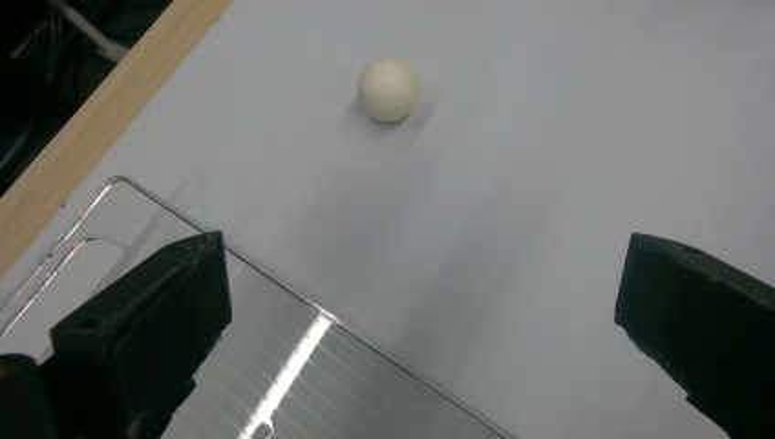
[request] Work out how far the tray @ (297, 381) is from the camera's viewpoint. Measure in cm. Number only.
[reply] 23.0
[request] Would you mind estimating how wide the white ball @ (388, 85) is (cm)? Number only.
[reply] 3.9
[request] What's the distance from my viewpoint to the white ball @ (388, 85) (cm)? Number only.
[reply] 24.7
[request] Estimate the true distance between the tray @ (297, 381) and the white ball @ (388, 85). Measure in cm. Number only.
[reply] 18.6
